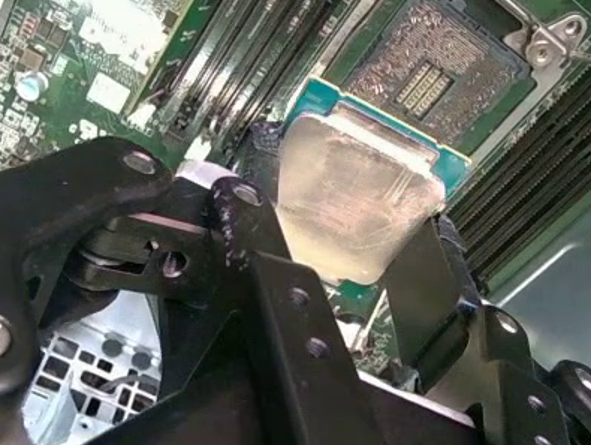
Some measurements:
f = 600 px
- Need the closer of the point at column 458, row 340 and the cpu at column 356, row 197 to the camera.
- The point at column 458, row 340
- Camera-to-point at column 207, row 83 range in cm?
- 22 centimeters
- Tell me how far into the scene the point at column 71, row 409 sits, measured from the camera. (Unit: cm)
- 23 centimeters
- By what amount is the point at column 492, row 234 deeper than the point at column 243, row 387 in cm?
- 18 centimeters
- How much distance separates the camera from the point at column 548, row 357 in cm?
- 23 centimeters
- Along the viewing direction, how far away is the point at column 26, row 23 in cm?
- 21 centimeters
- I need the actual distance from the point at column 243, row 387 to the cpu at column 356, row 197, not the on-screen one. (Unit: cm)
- 8 centimeters
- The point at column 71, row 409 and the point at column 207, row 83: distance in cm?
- 13 centimeters
